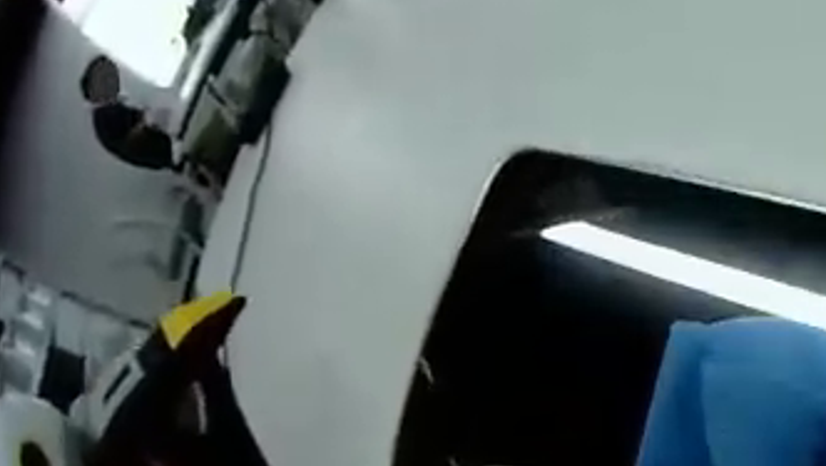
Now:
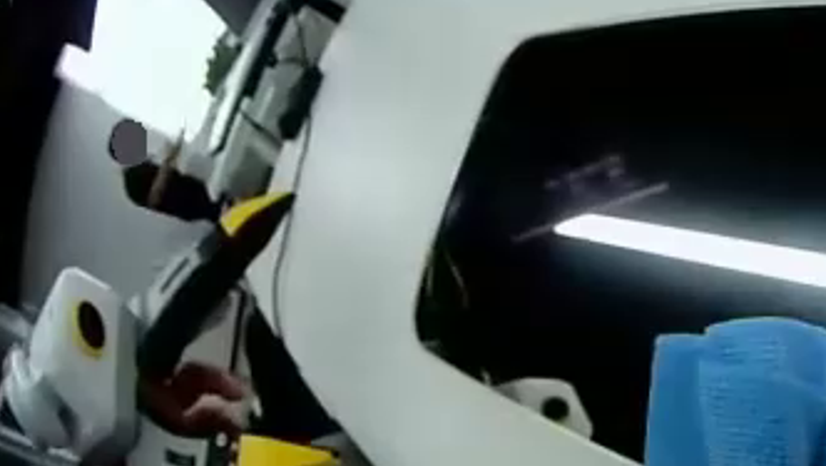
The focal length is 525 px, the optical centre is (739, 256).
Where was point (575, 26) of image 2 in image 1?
[601, 139]
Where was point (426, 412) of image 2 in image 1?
out of view
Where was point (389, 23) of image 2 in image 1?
[366, 36]
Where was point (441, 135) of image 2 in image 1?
[419, 233]
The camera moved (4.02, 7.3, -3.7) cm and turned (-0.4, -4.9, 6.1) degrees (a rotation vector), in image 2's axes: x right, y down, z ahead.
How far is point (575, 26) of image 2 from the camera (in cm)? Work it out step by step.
In image 1: (601, 139)
Lens distortion: too large to triangulate
Depth by eye ≈ 23.3 cm
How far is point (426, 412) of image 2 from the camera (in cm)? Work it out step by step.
In image 1: out of view, so can't triangulate
Depth by eye ≈ 20.9 cm
